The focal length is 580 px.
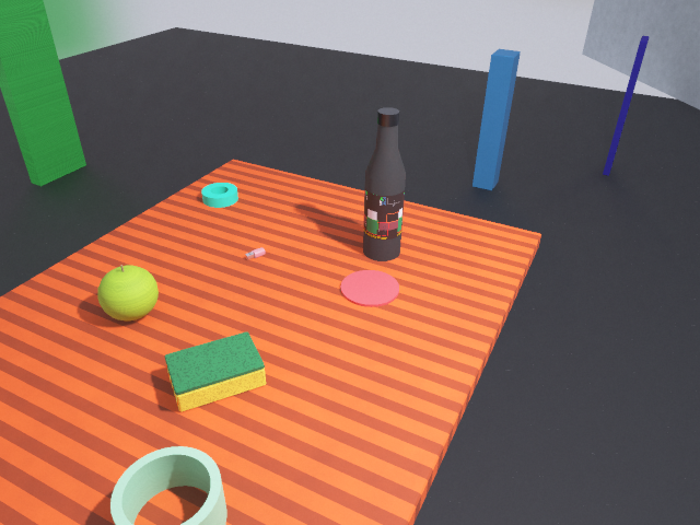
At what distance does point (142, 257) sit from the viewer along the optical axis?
90.3 centimetres

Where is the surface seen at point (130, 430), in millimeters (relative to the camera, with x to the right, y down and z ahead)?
(-238, 182, 623)

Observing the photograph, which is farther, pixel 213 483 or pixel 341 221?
pixel 341 221

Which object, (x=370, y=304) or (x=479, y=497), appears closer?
(x=370, y=304)

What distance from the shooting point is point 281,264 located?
2.927 feet

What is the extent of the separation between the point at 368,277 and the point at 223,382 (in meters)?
0.293

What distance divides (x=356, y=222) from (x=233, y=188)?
9.56 inches

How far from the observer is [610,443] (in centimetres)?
175.9

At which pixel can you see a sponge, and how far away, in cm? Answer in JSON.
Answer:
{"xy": [214, 371], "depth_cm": 65.2}

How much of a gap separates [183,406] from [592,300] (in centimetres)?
208.1

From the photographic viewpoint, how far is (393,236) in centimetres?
88.1

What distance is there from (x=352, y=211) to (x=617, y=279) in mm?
1854

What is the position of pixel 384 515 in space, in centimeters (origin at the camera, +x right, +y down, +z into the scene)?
(3.3, 23.9, 54.4)

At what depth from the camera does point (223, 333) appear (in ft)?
2.483

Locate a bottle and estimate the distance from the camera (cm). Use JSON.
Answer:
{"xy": [384, 191], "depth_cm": 83.4}

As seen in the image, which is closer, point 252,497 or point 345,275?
point 252,497

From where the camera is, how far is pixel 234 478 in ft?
1.887

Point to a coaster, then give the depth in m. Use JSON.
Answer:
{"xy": [370, 288], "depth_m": 0.836}

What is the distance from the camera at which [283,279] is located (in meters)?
0.859

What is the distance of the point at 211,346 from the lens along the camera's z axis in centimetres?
68.6
